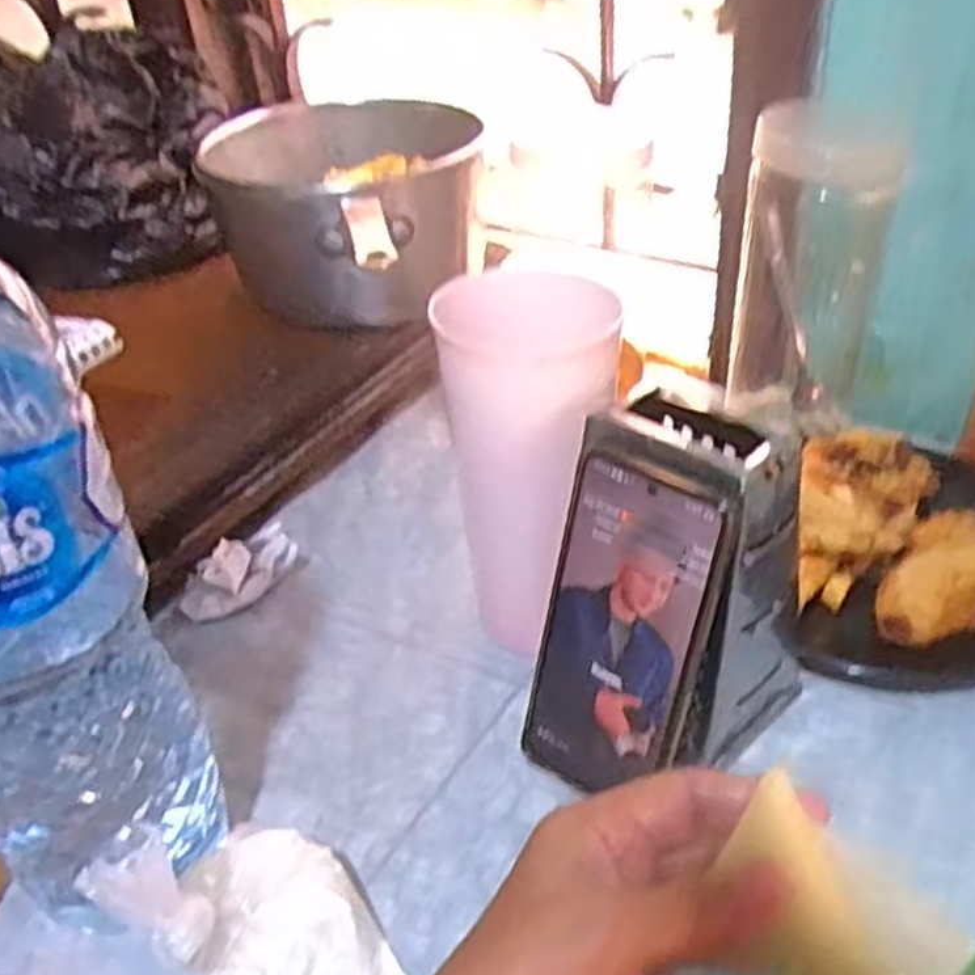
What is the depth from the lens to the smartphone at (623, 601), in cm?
43.6
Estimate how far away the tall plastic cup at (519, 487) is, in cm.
50.1
